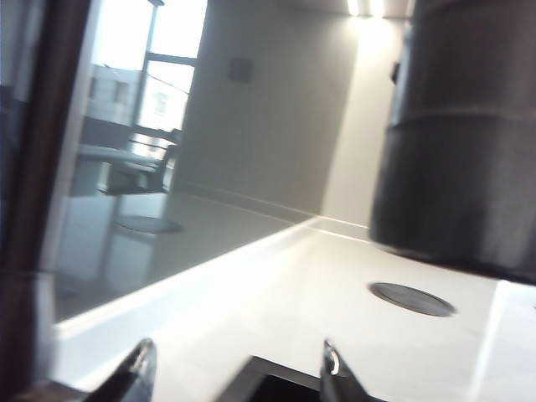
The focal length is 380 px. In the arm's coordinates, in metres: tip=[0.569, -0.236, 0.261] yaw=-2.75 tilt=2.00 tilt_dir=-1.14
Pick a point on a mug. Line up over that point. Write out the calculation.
Mug: pixel (461, 142)
Where the gripper would land: below the picture
Offset right in the picture ≈ 0.060 m
Offset up in the picture ≈ 0.026 m
Picture right, in the arm's axes = (cos(yaw), sin(yaw)) = (cos(-2.75), sin(-2.75)) = (-0.924, -0.382)
Picture up, in the arm's axes = (-sin(yaw), cos(yaw)) = (0.382, -0.924)
Move = offset right · picture right + offset up · picture up = 0.060 · (-0.924, -0.382) + 0.026 · (0.382, -0.924) = (-0.046, -0.047) m
New position = tip + move = (0.569, -0.236) + (-0.046, -0.047) = (0.523, -0.283) m
Length of the move = √((-0.046)² + (-0.047)²) = 0.066 m
Lined up to begin with (within 0.02 m)? 0.066 ≥ 0.02, so no
